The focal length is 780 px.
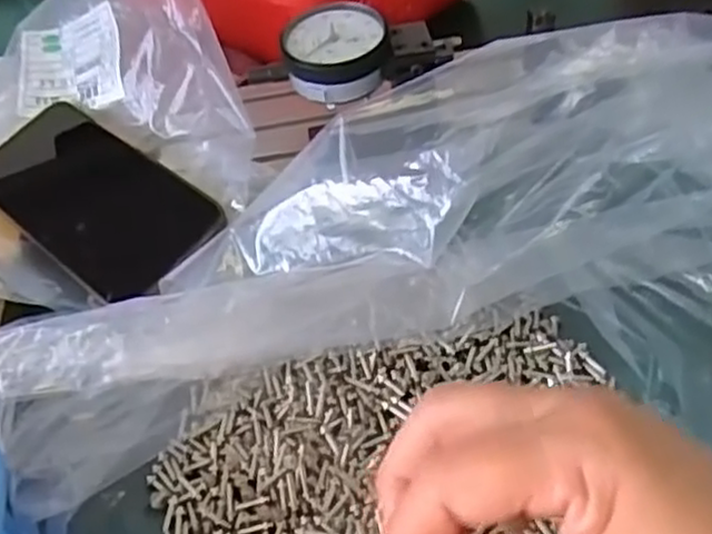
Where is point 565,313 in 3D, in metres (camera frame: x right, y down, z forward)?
(0.100, 0.022, 0.371)

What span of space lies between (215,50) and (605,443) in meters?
0.32

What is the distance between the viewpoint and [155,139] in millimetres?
464

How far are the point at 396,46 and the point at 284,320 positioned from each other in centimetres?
15.1

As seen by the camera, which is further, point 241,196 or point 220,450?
point 241,196

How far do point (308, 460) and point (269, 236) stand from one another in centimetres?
10.4

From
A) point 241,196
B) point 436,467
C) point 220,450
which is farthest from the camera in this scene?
point 241,196

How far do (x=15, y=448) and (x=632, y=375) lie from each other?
0.889ft

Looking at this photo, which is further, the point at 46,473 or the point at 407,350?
the point at 407,350

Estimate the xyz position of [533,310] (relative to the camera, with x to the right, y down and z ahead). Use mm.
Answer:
(86, 21, 378)

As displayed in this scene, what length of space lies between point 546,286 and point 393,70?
5.22 inches

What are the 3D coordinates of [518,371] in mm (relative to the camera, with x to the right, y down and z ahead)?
(75, 48, 359)

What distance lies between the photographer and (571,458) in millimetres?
202

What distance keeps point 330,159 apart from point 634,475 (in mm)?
216

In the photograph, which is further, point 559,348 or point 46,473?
point 559,348

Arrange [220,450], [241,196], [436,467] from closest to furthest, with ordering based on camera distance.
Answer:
[436,467] → [220,450] → [241,196]

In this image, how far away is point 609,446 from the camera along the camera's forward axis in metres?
0.20

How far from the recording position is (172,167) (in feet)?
1.43

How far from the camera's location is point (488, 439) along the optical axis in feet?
0.70

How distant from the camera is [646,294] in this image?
367mm

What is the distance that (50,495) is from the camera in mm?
319

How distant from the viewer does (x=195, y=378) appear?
1.239 feet

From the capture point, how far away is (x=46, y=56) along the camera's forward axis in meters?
0.49
